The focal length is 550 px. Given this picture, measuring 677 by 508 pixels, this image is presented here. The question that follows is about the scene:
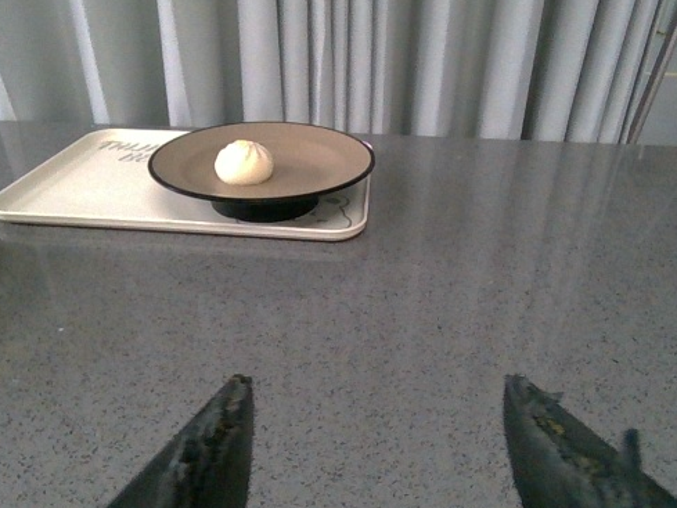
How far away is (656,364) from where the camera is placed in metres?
0.366

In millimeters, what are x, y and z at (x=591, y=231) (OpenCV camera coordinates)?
(244, -21, 538)

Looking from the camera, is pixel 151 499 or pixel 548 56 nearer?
pixel 151 499

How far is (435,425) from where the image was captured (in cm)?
31.5

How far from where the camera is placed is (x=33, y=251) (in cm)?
48.1

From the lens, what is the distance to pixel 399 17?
0.728m

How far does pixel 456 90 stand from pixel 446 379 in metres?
0.543

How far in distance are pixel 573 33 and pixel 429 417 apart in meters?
0.597

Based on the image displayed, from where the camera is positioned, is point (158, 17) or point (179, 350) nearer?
point (179, 350)

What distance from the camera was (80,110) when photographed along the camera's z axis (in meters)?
0.859

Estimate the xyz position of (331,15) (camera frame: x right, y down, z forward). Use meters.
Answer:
(-0.009, -0.306, 0.713)

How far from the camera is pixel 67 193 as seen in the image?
58.9 centimetres

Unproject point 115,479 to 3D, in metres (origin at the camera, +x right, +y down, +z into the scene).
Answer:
(-0.114, 0.116, 0.275)

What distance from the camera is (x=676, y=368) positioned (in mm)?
363

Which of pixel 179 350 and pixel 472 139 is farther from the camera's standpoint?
pixel 472 139

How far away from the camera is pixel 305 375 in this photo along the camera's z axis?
1.141 feet

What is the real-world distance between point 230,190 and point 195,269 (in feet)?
0.358

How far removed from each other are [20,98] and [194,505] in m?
0.910

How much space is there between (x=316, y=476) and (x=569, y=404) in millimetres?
161

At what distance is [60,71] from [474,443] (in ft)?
2.693

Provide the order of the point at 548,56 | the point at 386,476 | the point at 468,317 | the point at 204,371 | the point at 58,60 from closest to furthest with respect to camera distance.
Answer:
1. the point at 386,476
2. the point at 204,371
3. the point at 468,317
4. the point at 548,56
5. the point at 58,60

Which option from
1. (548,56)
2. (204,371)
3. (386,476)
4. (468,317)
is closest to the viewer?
(386,476)

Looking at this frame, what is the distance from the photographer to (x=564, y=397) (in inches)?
13.26
